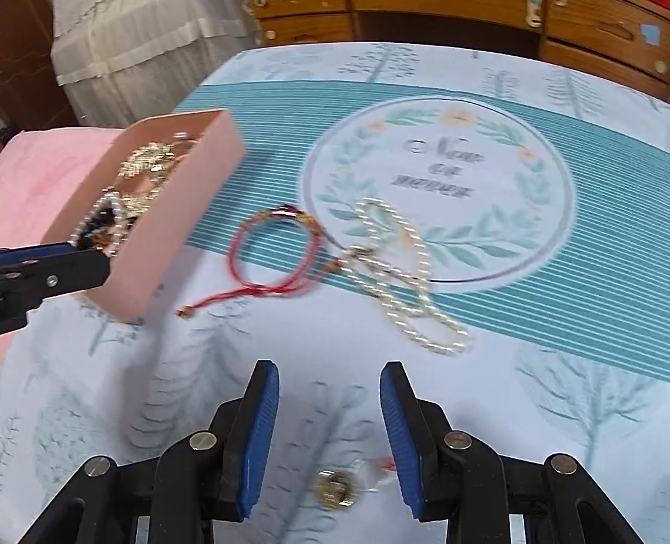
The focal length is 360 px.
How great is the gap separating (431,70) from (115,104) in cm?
171.2

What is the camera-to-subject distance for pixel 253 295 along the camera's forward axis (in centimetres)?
21.7

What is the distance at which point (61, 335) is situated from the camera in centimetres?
23.4

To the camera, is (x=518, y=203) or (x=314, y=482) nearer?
(x=314, y=482)

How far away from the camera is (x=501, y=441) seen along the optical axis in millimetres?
145

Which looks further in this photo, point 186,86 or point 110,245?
point 186,86

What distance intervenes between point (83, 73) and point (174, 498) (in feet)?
6.949

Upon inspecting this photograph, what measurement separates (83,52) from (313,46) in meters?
1.643

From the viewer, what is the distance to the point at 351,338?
0.624 feet

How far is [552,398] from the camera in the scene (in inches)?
5.91

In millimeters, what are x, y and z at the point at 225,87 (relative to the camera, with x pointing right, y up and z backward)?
(-137, 236, -402)

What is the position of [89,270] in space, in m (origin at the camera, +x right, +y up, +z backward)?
(-0.118, 0.002, -0.145)

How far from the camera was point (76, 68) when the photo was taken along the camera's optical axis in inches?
52.43

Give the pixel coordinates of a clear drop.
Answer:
(342, 484)

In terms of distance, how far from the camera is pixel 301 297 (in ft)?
0.688

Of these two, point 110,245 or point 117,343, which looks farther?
point 110,245

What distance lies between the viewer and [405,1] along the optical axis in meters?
0.710

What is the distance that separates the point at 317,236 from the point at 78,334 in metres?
0.204
